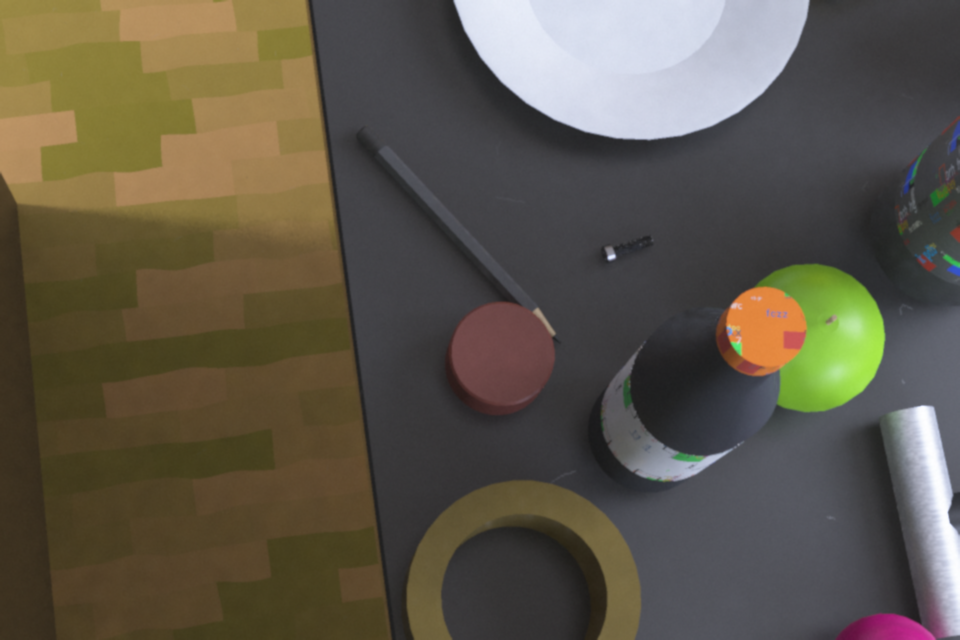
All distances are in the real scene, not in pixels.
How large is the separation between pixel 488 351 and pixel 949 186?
22.6cm

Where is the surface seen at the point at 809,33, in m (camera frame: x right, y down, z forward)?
(0.173, -0.150, 0.940)

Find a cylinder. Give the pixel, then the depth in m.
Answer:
(499, 358), 0.856 m

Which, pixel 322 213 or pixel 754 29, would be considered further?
pixel 322 213

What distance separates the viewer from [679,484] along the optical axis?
0.872 m

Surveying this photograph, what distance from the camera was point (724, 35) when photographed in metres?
0.928

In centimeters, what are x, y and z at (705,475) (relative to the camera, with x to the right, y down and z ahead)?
(11.1, 7.6, 88.1)

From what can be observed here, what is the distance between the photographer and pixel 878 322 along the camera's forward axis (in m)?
0.850

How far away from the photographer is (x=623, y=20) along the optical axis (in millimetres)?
927

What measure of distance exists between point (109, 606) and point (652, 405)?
38.46 inches

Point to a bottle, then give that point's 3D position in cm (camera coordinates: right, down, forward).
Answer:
(695,390), at (8.6, 2.8, 71.4)

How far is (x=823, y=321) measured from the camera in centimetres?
83.5

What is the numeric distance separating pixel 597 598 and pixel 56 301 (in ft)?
3.103

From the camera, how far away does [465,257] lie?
0.894 meters

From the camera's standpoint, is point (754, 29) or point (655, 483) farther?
point (754, 29)

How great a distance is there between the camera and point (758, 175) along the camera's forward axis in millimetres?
919

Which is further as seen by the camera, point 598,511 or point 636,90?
point 636,90

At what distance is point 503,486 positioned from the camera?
821mm
